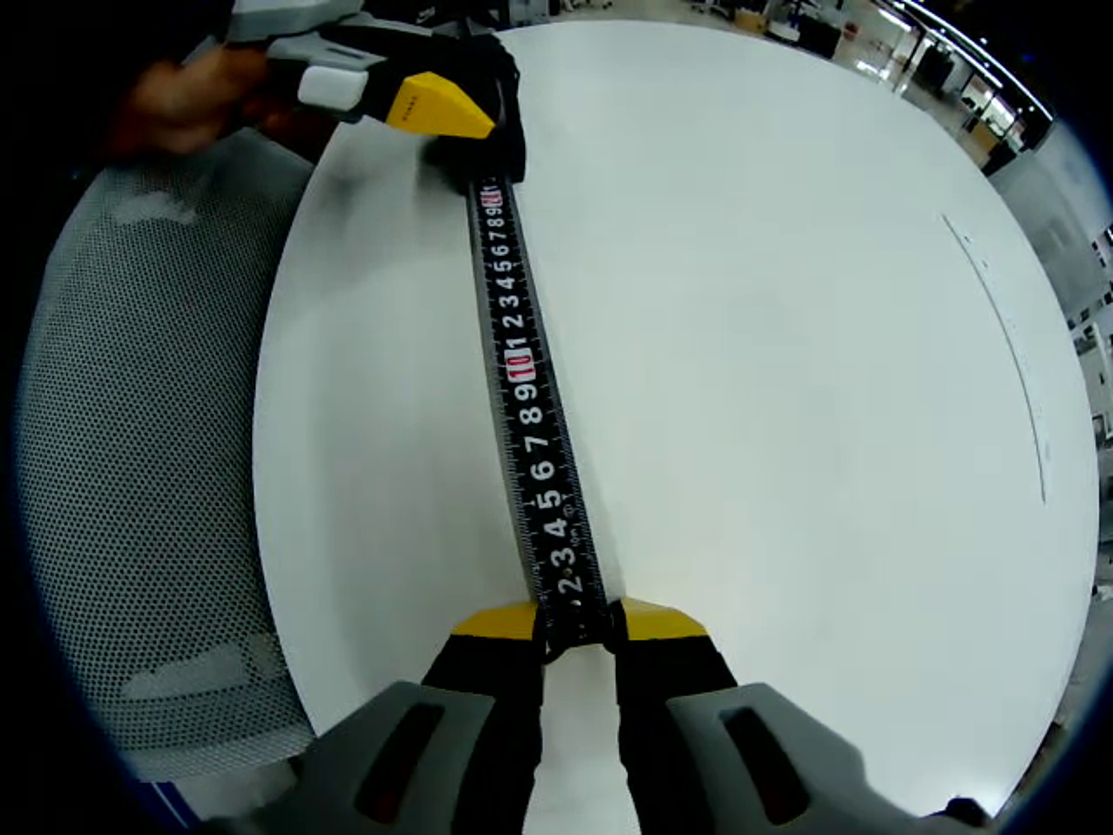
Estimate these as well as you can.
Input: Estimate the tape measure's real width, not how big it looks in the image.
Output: 23 mm, roughly.
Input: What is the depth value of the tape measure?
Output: 122 mm or so.
